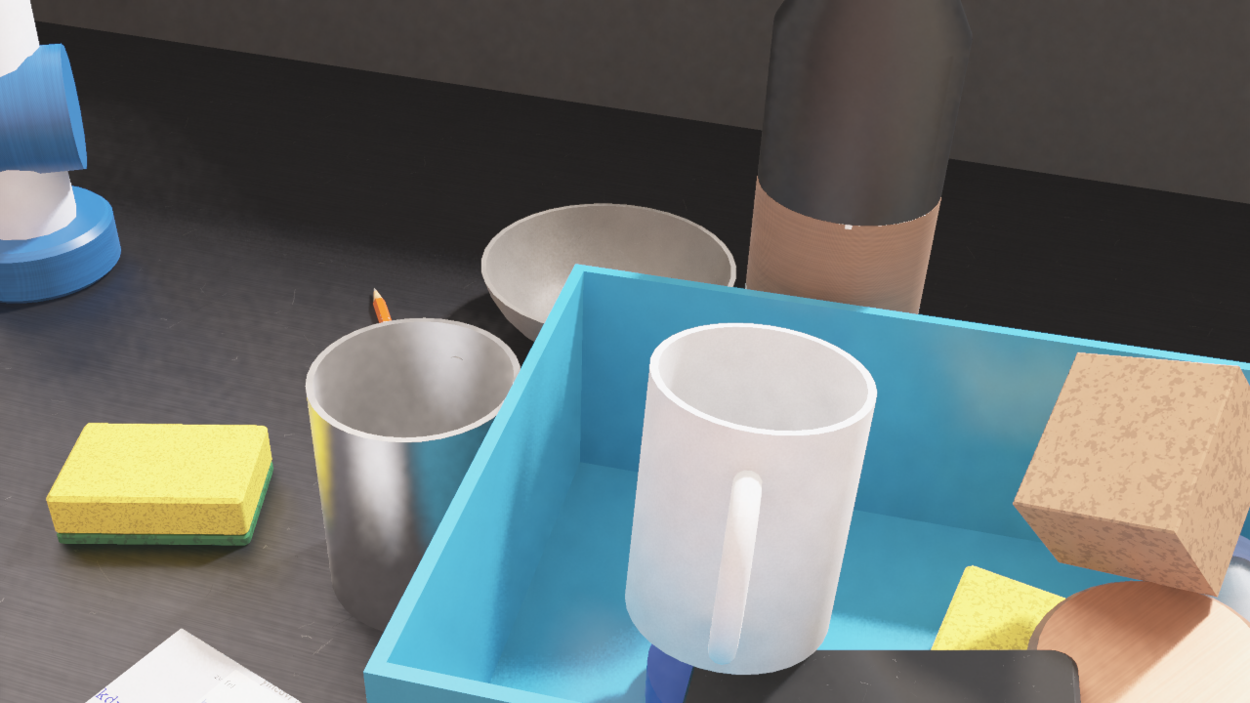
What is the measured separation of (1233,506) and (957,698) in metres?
0.126

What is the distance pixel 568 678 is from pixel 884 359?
20.4cm

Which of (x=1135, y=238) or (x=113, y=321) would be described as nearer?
(x=113, y=321)

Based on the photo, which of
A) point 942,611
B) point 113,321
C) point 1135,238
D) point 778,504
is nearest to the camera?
point 778,504

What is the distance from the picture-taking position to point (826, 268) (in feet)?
1.921

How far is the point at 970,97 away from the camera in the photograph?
3.154ft

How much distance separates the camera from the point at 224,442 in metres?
0.625

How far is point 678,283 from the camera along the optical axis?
59.1cm

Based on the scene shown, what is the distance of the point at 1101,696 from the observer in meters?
0.440

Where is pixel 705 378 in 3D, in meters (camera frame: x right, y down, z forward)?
(0.031, 0.010, 0.489)

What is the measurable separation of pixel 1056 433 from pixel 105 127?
31.03 inches

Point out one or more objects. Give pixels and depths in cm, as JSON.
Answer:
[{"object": "sponge", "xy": [162, 484], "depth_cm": 59.7}, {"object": "box", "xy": [1144, 470], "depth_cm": 45.1}]

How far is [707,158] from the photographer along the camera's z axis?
0.977 metres

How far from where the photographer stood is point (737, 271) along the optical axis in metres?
0.837

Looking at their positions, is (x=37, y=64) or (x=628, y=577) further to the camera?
(x=37, y=64)

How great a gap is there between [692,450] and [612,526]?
0.205 m

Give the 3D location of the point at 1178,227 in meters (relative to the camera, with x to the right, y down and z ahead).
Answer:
(0.400, -0.090, 0.911)

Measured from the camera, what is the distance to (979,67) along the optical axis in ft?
3.107
